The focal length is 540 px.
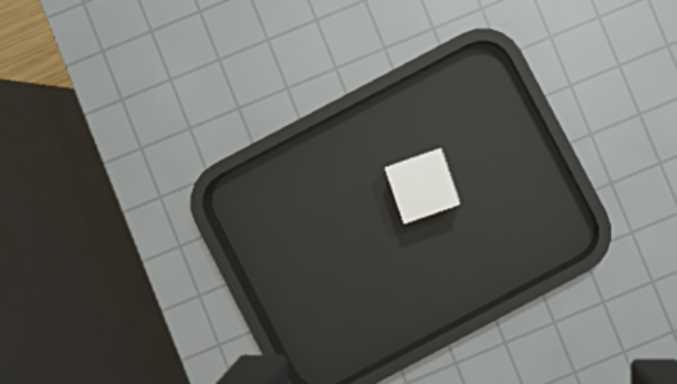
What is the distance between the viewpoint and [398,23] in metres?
0.343

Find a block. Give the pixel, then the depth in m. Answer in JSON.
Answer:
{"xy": [422, 185], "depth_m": 0.314}

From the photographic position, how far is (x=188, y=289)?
1.282ft

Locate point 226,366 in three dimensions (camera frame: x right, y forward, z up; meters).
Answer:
(-0.066, 0.390, -0.110)

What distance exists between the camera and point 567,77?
12.71 inches

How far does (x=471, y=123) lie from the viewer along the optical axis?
337mm

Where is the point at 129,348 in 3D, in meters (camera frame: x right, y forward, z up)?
(-0.291, 0.910, -0.219)

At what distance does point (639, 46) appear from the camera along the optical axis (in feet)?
1.019

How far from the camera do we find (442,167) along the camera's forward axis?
31.0 centimetres

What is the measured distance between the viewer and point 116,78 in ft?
1.270

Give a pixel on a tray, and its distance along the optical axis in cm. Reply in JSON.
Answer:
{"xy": [350, 242], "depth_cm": 36.2}

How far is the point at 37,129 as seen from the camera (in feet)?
2.934
